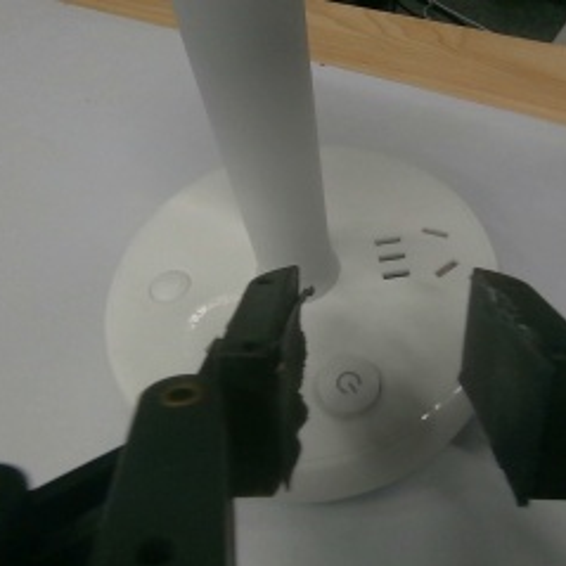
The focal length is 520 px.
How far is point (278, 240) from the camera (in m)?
0.128
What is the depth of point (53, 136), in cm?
25.1
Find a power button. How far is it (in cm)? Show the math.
Pixel: (349, 380)
Edge pixels: (316, 384), (380, 384)
Span in the image = 380 - 316 = 64 px
Real span: about 1.6 cm
Depth = focal length * real span / span in the image = 520 * 1.6 / 64 = 13.0 cm
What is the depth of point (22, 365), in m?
0.175
